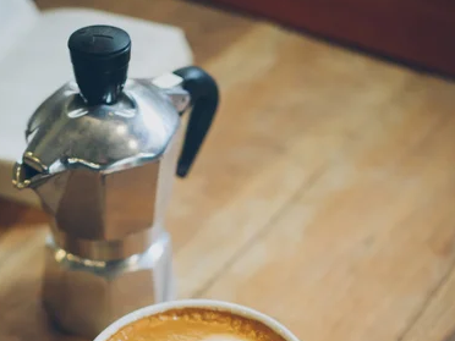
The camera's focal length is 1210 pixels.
### how long is the stovetop espresso maker
Measure in millimetres.
Approx. 149mm

### Edge to edge, how wide is the stovetop espresso maker in millimetres?
Approx. 82mm

### Camera distance of the stovetop espresso maker in millimetres?
Approx. 573mm

